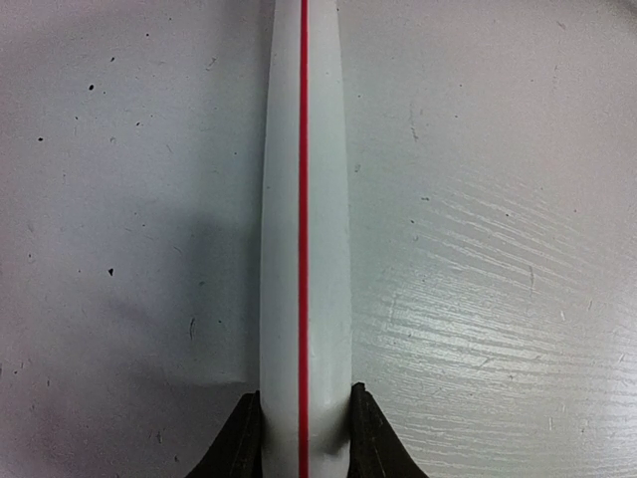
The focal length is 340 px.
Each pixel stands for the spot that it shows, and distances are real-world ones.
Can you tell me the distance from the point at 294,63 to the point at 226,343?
10.2 centimetres

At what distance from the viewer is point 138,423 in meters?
0.096

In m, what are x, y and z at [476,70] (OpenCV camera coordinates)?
(0.072, -0.070, 0.123)

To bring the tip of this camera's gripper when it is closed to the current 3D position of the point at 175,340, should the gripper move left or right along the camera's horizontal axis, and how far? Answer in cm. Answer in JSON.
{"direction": "left", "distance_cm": 4.5}

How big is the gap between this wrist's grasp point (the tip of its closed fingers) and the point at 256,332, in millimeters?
28

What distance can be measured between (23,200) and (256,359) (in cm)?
12.9

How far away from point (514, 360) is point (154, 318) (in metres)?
0.124

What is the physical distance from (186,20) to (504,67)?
5.94 inches

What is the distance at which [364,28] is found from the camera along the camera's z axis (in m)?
0.129

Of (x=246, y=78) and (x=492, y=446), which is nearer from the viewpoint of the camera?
(x=492, y=446)

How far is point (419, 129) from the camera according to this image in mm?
117

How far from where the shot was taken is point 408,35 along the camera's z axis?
0.420ft

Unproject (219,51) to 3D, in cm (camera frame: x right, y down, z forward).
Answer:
(-3.9, -7.8, 12.9)

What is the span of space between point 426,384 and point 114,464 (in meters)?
0.117

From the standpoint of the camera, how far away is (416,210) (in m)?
0.110

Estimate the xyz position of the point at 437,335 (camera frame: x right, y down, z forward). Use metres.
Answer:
(0.041, 0.033, 0.100)

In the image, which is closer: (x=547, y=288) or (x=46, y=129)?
(x=547, y=288)

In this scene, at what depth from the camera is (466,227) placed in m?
0.108

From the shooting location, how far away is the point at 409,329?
10.1 cm

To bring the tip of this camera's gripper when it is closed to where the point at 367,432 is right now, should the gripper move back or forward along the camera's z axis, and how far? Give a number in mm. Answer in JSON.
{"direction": "back", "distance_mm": 28}

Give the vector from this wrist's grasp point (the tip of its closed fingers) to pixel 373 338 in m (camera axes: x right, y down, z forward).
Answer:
(0.020, -0.019, 0.007)

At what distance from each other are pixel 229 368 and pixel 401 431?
0.059 metres

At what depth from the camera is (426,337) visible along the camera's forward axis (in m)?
0.100

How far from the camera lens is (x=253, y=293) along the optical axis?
0.106 m
